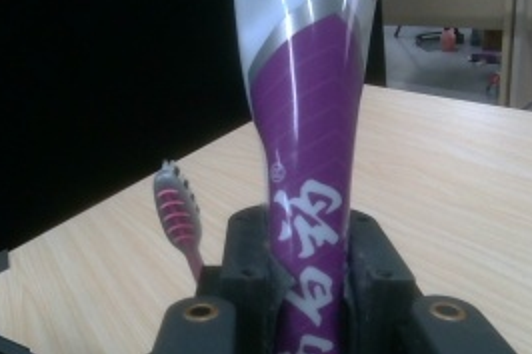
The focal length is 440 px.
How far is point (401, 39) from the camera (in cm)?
248.3
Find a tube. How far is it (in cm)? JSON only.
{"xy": [303, 83], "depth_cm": 8.2}
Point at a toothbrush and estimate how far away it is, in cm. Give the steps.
Pixel: (177, 207)
Edge pixels: (164, 227), (198, 214)
Size in the image = sqrt((198 - 164)**2 + (227 - 214)**2) = 36 px
Physical size ~ 1.2 cm
Depth = focal length * physical size / size in the image = 440 * 1.2 / 36 = 14.7 cm
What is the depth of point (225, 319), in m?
0.067
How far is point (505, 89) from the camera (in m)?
1.506
